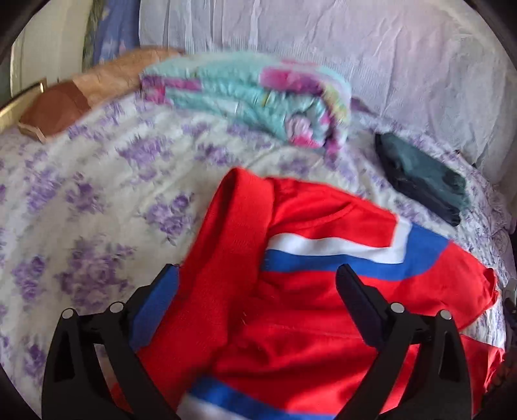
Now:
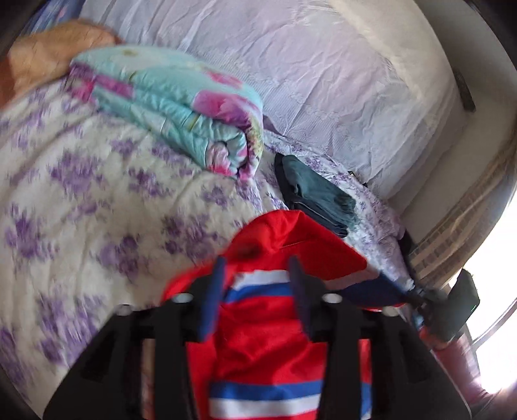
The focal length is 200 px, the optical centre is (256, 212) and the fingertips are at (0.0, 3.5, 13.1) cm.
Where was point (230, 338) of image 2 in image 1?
[252, 323]
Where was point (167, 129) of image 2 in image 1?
[242, 110]
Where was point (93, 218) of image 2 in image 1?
[151, 183]
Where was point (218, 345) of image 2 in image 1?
[231, 329]
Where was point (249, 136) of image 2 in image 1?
[326, 101]
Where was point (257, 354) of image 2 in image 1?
[286, 358]
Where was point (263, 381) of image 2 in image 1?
[278, 400]
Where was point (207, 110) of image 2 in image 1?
[276, 83]
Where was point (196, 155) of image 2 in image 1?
[274, 130]
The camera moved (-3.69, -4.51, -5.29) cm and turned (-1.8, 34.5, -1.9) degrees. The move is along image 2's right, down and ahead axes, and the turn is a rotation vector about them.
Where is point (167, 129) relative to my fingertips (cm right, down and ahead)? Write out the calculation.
Match in image 1: (242, 110)
Lens distortion: too large to triangulate
Depth ≈ 28.1 cm
Right of the camera ≈ -14.4 cm
Down from the camera ≈ -13.6 cm
From the fingertips = (right, down, depth) − fingertips = (-14.4, -13.6, 28.1) − (0.0, 3.5, 13.1) = (-14.4, -17.1, 15.0) cm
Is that point where the fingertips would close? no
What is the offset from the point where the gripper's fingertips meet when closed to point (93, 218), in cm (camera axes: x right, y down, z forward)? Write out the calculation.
Match in image 1: (151, 183)
Lens distortion: too large to triangulate
Depth ≈ 14.1 cm
Right of the camera ≈ -15.4 cm
Down from the camera ≈ 0.5 cm
From the fingertips = (right, down, depth) − fingertips = (-15.4, 0.5, 14.1) − (0.0, 3.5, 13.1) = (-15.4, -3.0, 1.0) cm
Is that point where the fingertips would close? no
